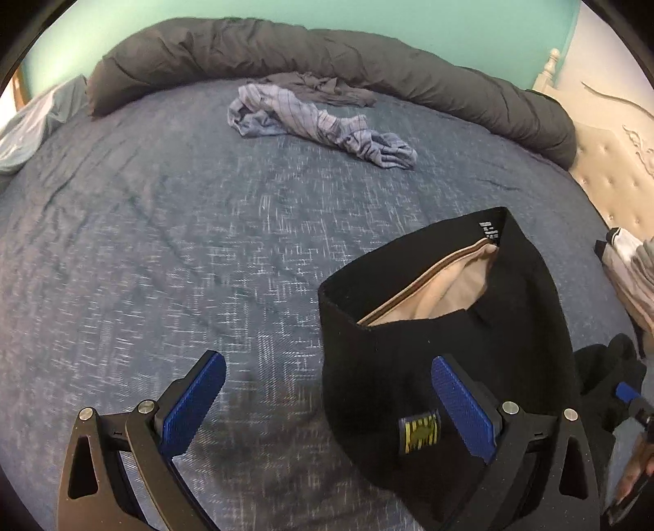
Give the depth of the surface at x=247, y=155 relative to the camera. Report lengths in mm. 284 millimeters.
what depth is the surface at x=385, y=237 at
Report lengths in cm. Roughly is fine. 25 centimeters.
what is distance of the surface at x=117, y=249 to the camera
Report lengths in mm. 181 millimeters.
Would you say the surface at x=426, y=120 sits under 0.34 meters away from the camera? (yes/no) No.
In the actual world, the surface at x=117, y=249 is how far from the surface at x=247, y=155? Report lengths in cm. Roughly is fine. 20 centimeters.
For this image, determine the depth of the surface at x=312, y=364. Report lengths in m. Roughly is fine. 0.17 meters.
